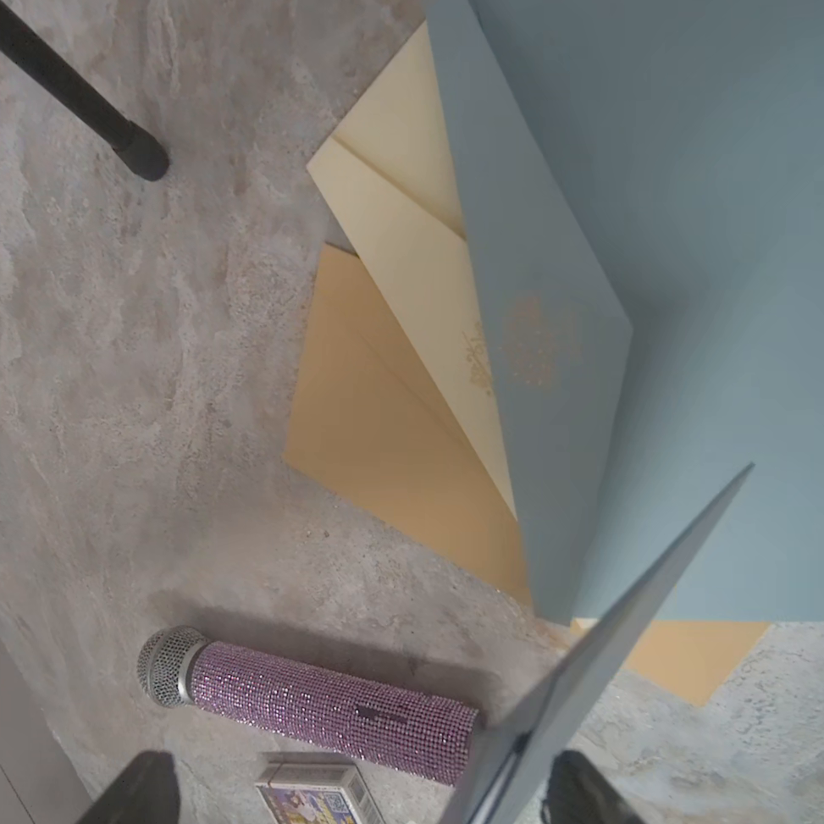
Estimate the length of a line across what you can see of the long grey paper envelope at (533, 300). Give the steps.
Actual span ~ 4.8 cm
Edges: (480, 310), (610, 287)
Span in pixels = sqrt((610 - 480)**2 + (310 - 287)**2) = 132 px
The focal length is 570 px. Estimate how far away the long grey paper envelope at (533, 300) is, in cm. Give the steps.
Depth = focal length * actual span / span in pixels = 570 * 4.8 / 132 = 20.7 cm
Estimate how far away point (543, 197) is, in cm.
20.4
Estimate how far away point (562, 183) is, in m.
0.20
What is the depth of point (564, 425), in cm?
22.9
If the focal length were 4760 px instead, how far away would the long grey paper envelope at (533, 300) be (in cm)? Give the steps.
Depth = focal length * actual span / span in pixels = 4760 * 4.8 / 132 = 173.1 cm
